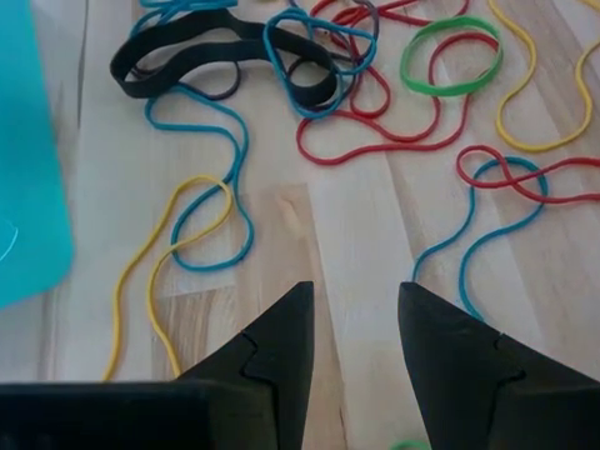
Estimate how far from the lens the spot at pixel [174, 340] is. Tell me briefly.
Maybe 0.19 m.
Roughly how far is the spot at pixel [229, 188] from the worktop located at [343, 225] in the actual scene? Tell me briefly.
Straight line: 0.06 m.
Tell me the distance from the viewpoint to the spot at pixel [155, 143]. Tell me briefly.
0.24 m from the camera.
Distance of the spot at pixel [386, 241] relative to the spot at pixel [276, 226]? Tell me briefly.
approx 0.06 m
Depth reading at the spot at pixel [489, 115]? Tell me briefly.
Approximately 0.21 m.
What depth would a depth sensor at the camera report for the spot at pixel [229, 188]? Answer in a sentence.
The spot at pixel [229, 188] sits about 0.22 m away.
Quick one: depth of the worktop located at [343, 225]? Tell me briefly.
0.20 m, roughly.
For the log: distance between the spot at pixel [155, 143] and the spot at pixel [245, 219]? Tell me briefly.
Roughly 0.08 m in a straight line.
